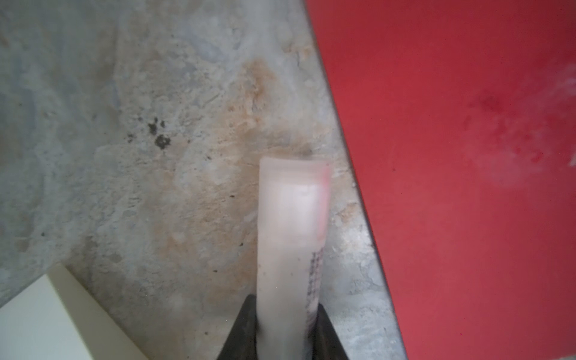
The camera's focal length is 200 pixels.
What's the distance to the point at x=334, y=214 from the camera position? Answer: 8.8 cm
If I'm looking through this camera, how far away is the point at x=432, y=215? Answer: 8.3 cm
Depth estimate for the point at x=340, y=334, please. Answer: 10.1 cm
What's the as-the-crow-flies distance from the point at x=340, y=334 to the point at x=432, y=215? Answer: 6.8 cm
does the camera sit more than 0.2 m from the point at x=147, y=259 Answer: no
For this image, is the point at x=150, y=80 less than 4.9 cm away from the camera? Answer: no
